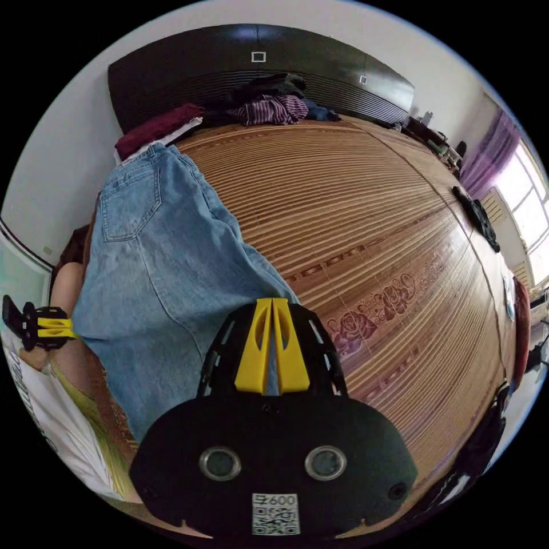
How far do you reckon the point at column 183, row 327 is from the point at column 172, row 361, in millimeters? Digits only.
39
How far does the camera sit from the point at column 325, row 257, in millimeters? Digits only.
217
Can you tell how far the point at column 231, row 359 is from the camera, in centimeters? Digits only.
7.0
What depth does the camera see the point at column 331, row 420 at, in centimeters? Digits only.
3.9
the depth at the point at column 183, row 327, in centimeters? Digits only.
15.6
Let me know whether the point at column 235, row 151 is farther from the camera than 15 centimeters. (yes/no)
Yes
